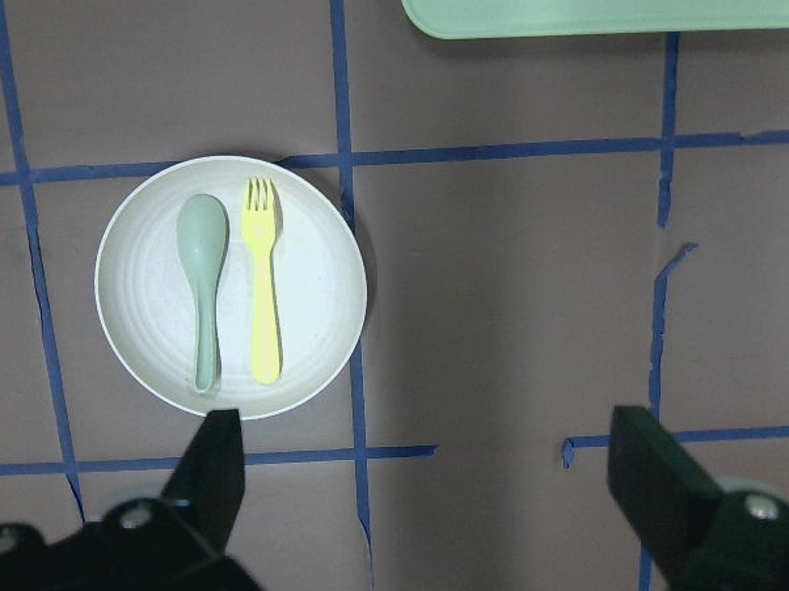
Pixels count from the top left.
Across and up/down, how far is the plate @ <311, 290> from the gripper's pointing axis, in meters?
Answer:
Shift 0.072 meters left and 0.039 meters down.
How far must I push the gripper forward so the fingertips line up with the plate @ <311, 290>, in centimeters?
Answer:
The plate @ <311, 290>: 31.3 centimeters.
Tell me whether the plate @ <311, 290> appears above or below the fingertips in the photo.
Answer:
The plate @ <311, 290> appears above the fingertips in the photo.
